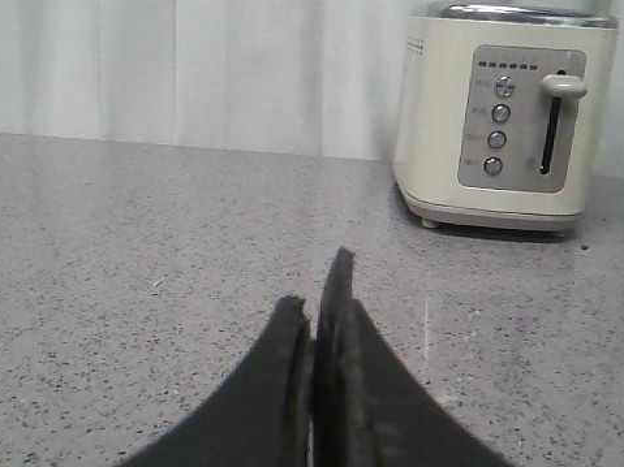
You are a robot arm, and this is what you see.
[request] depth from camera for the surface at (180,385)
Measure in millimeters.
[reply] It's 301 millimeters away.
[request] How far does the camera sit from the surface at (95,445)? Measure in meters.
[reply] Its depth is about 0.261 meters.
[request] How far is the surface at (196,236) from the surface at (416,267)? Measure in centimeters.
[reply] Roughly 16.7 centimeters in a straight line.
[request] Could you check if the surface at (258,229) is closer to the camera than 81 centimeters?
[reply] Yes
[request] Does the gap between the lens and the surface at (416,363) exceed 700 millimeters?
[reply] No
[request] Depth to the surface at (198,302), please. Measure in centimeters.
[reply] It's roughly 38.2 centimeters from the lens.
